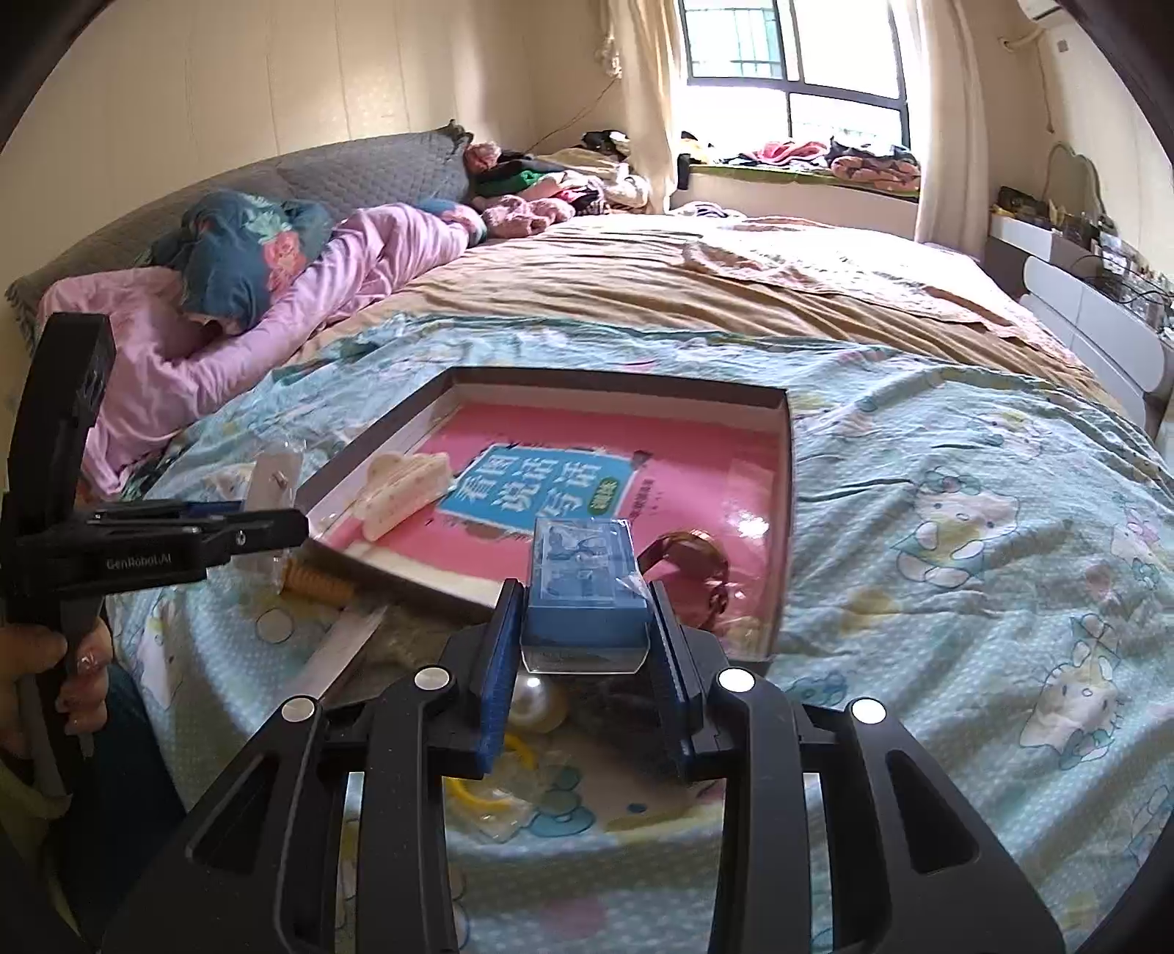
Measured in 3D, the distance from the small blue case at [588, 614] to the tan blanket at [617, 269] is 83.8 cm.
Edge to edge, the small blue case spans 2.7 cm.
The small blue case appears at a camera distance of 10.0 cm.
